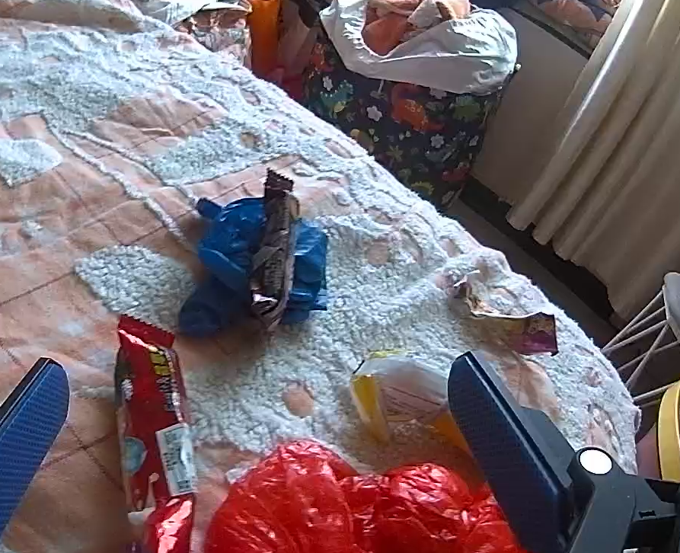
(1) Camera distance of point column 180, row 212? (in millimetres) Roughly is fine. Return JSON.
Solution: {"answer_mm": 240}
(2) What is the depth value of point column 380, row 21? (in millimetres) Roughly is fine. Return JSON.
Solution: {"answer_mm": 983}
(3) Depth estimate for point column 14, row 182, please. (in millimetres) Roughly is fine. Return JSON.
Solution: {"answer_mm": 205}
